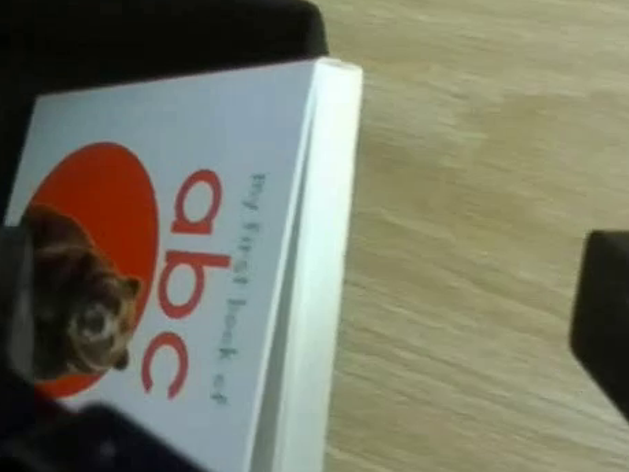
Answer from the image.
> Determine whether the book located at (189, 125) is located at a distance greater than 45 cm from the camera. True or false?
False.
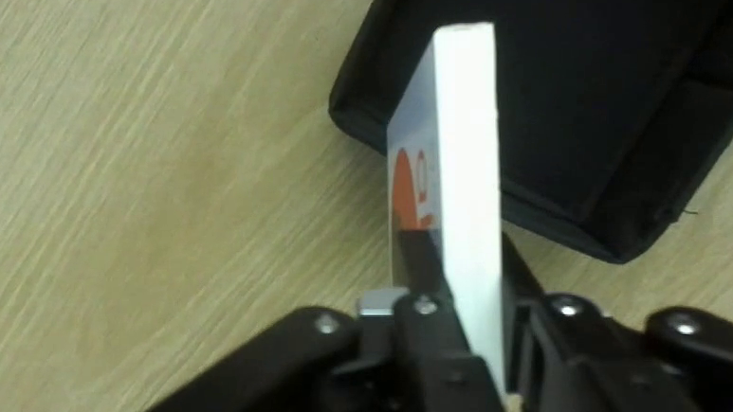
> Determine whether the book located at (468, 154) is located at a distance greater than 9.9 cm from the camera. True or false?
True.
